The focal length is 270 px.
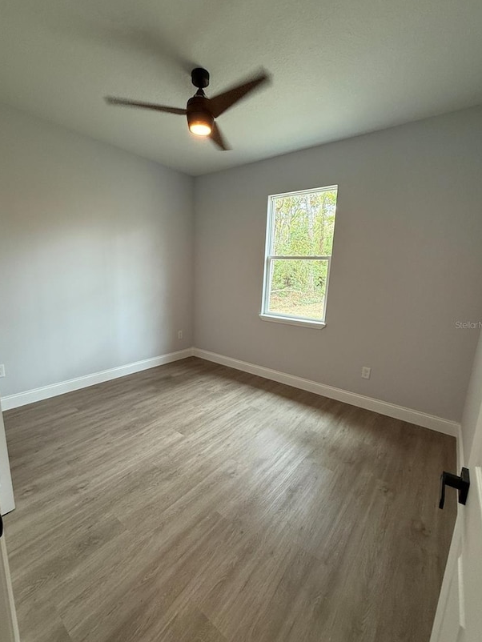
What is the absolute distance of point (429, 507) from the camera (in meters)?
1.68

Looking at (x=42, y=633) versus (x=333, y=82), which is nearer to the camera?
(x=42, y=633)

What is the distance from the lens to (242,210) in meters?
3.60

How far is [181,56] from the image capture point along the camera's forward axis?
1773 millimetres

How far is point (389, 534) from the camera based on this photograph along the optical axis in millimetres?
1505

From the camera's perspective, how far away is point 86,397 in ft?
9.70

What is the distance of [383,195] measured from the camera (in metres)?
2.61

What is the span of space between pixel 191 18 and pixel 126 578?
2.85 metres

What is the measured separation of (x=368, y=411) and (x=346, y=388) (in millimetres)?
305

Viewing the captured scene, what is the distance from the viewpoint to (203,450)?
215cm

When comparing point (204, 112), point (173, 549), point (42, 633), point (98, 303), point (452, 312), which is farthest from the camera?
point (98, 303)

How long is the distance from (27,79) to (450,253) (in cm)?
355

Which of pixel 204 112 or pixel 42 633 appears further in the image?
pixel 204 112

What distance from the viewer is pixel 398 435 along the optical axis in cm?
244

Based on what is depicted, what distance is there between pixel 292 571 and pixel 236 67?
296 cm

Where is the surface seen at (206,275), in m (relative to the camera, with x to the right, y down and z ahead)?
(-0.51, -0.67, 4.12)

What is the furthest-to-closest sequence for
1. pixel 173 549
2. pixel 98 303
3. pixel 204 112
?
pixel 98 303, pixel 204 112, pixel 173 549

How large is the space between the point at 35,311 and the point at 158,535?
96.0 inches

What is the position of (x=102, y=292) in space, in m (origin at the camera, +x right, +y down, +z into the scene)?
(-1.65, -0.33, 3.27)

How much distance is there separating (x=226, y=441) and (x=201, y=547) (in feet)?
2.96

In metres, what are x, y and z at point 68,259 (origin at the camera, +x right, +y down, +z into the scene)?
(-1.85, -0.65, 2.94)

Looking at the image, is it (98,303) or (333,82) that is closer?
(333,82)

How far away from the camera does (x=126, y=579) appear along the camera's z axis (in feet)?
4.04
